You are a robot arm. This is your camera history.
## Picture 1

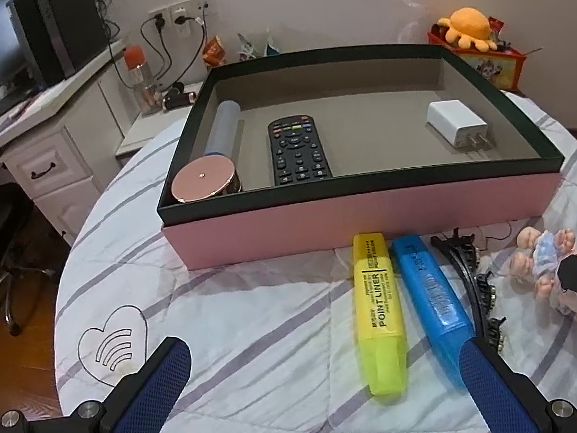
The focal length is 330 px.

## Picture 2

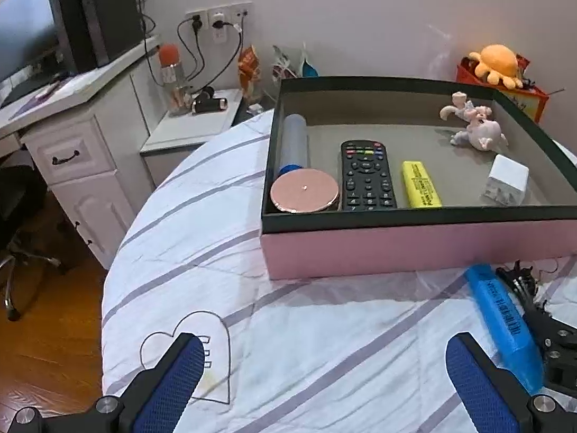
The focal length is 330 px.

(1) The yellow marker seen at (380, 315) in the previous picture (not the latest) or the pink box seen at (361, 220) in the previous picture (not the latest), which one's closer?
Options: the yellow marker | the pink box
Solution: the yellow marker
